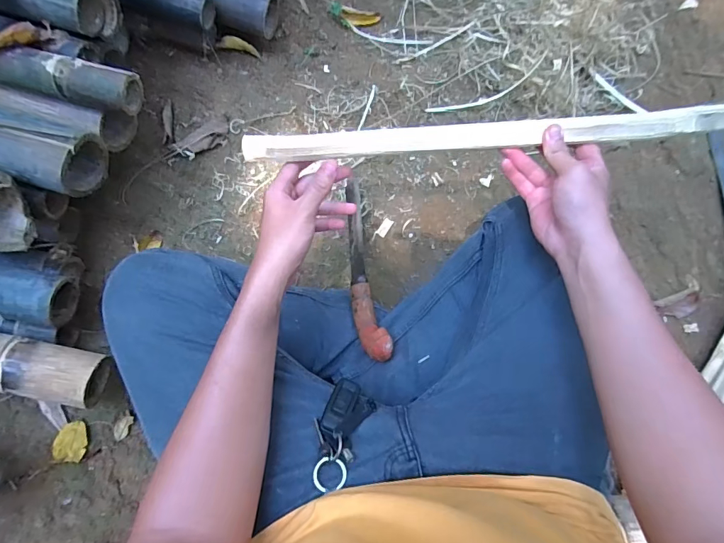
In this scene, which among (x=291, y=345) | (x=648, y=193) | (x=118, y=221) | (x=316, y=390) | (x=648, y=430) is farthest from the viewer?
(x=648, y=193)

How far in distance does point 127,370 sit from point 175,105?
50.7cm

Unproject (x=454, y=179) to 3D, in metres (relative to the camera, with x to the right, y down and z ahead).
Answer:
(0.174, -0.172, 0.805)

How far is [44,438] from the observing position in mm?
650

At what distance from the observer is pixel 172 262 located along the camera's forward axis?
513 mm

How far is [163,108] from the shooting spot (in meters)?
0.765

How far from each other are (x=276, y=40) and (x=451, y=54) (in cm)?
34.4

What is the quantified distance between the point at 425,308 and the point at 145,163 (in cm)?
54.4

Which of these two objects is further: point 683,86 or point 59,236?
point 683,86

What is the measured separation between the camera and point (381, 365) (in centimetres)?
57.5

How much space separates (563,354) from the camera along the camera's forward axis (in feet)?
1.553

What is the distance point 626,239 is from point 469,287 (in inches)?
16.87

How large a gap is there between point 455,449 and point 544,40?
0.776 metres

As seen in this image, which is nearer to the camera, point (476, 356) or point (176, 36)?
point (476, 356)

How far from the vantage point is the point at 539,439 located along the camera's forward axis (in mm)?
440

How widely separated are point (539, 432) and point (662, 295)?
489mm

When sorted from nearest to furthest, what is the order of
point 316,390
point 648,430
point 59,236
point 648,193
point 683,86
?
point 648,430, point 316,390, point 59,236, point 648,193, point 683,86

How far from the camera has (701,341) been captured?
2.421ft

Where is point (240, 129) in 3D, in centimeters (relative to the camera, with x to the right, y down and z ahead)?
(-21.8, -25.5, 77.3)

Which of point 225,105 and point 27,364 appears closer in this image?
point 27,364

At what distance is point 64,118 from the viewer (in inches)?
23.42

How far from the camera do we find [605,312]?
37.7 centimetres

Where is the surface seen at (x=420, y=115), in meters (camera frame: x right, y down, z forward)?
(0.113, -0.298, 0.826)
